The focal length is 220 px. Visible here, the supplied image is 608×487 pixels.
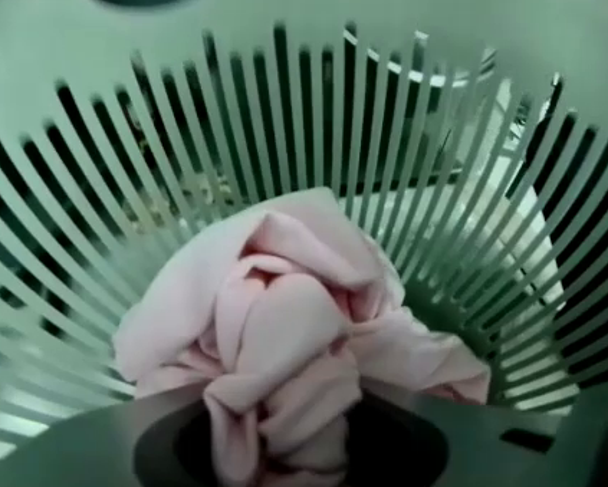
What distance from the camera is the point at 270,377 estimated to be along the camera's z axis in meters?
0.070

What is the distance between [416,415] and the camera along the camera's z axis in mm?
54

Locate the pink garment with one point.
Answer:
(292, 375)

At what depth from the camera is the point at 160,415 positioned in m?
0.051

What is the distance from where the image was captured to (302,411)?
6.7cm

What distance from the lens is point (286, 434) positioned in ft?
0.209
